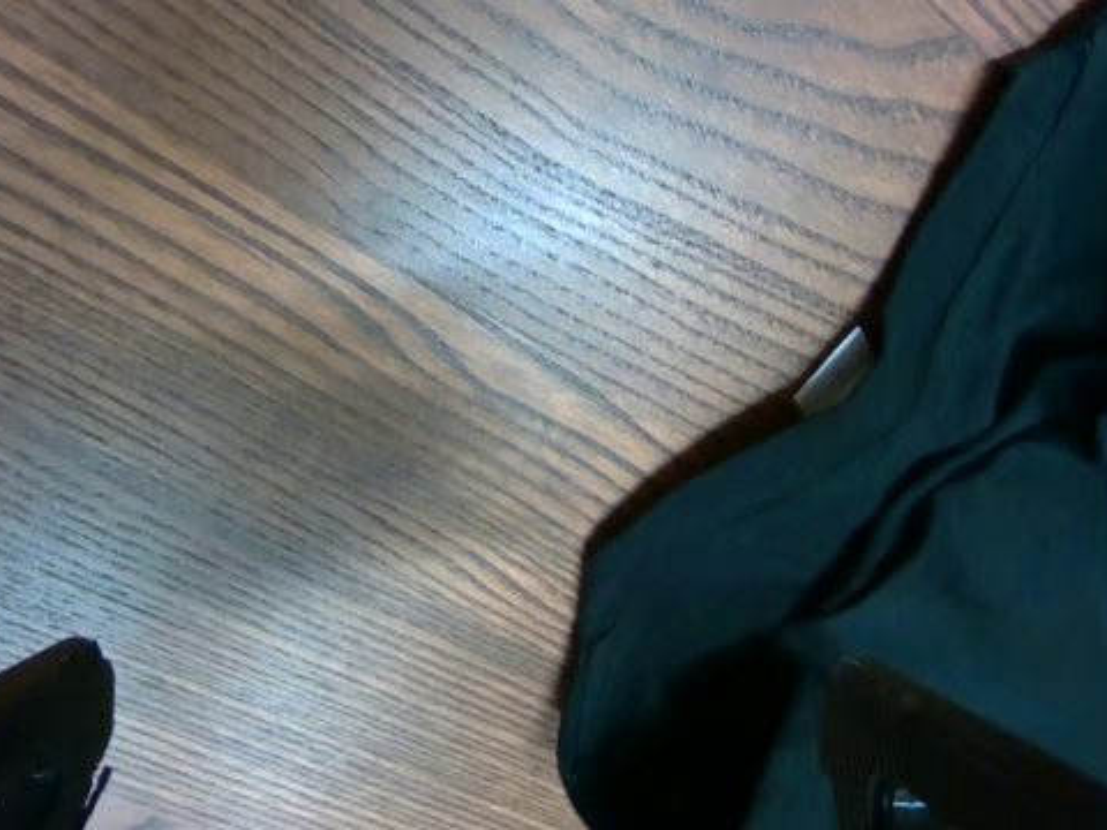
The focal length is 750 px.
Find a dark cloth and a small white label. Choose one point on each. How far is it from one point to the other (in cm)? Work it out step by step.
Dark cloth: at (976, 462), depth ≈ 21.7 cm
Small white label: at (836, 370), depth ≈ 20.3 cm
Offset in the image plane ≈ 5.5 cm
Depth offset = 21.7 − 20.3 = 1.4 cm
Distance = √(offset in the image plane² + depth offset²) = √(5.5² + 1.4²) = 5.7 cm
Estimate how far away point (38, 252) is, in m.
0.16
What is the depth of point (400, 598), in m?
0.20
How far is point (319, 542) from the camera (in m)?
0.19
